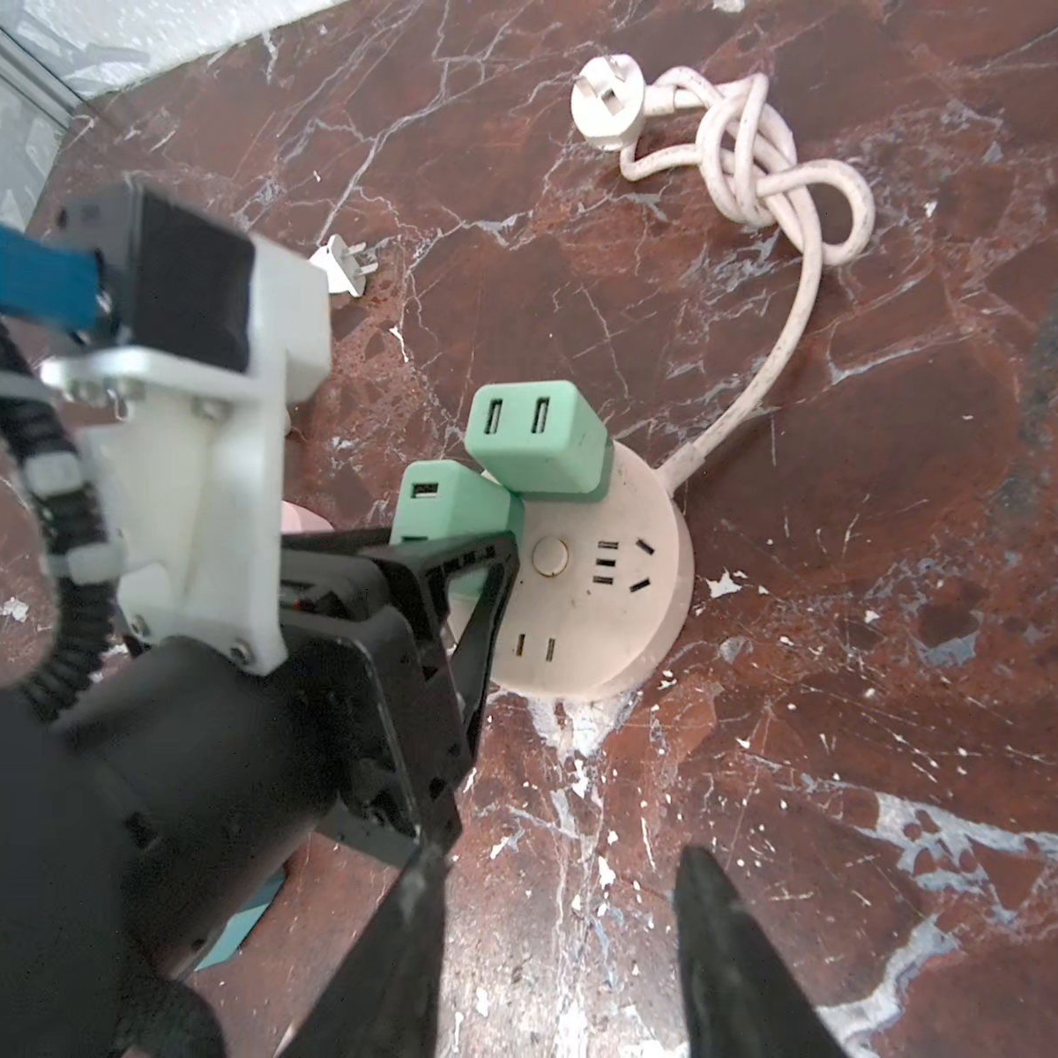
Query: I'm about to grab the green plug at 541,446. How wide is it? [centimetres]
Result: About 5.1 centimetres
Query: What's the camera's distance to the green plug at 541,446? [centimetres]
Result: About 19.6 centimetres
